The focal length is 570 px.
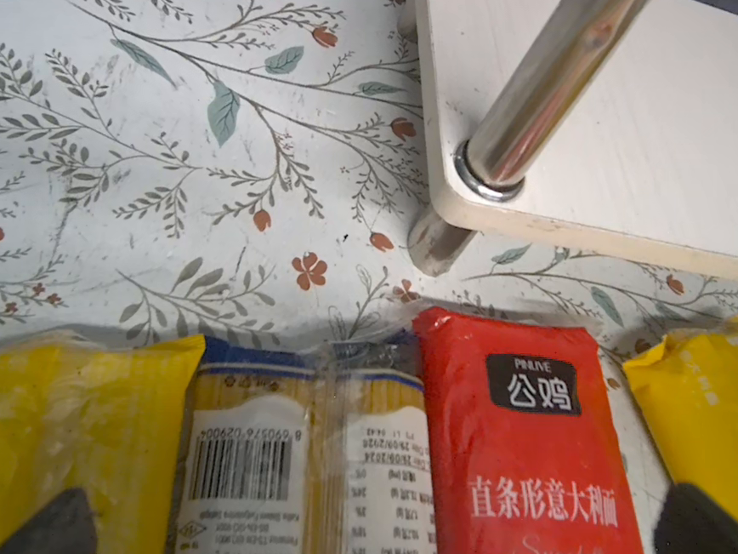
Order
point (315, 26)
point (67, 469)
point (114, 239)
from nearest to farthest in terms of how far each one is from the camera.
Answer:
1. point (67, 469)
2. point (114, 239)
3. point (315, 26)

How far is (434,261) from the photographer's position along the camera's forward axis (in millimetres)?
270

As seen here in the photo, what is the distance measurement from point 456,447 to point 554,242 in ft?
0.287

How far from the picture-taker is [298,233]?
0.867ft

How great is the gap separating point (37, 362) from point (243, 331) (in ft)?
0.245

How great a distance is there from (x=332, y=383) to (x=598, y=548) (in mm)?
107

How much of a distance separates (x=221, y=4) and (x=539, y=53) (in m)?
0.213

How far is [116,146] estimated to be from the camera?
0.835 feet

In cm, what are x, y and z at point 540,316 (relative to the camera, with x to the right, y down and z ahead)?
(8.5, 1.7, 28.6)

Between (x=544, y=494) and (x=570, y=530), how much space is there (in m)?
0.013

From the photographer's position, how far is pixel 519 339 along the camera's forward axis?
243 millimetres

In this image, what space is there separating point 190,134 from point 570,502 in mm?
216

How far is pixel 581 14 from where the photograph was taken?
0.523ft

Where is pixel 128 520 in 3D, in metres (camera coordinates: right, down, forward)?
(-0.068, 0.063, 0.175)

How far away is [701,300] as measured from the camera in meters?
0.327

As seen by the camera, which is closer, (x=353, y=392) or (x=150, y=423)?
(x=150, y=423)

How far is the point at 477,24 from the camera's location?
0.272m

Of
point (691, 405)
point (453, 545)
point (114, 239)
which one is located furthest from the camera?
point (691, 405)

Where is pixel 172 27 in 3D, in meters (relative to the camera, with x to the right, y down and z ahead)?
(-0.106, -0.126, 0.296)

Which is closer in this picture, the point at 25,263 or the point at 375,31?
the point at 25,263

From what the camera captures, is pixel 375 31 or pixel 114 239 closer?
pixel 114 239

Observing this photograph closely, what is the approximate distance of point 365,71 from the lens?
0.326 m

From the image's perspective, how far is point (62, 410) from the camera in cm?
18.0
